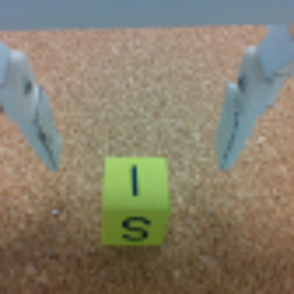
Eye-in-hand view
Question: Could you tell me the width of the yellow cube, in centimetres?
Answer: 3.2cm

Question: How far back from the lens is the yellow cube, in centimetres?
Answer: 18.0cm

